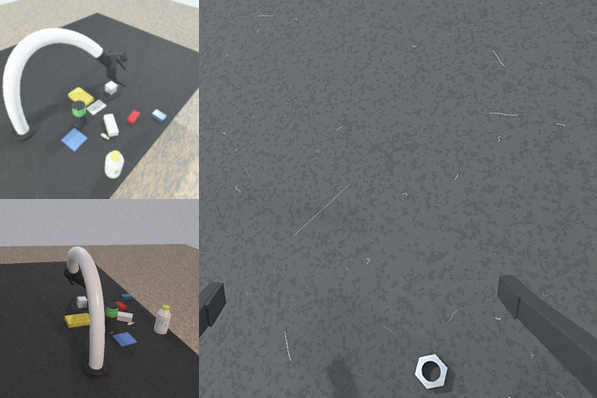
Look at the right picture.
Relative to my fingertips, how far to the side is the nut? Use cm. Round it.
Approximately 3 centimetres to the right.
